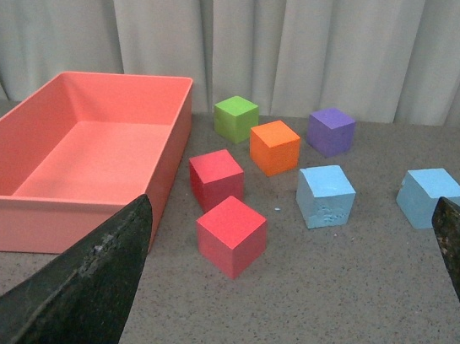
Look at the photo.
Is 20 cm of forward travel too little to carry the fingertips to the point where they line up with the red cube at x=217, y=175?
yes

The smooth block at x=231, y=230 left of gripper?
yes

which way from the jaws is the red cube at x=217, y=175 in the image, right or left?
left

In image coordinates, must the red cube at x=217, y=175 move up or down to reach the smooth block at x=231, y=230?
down

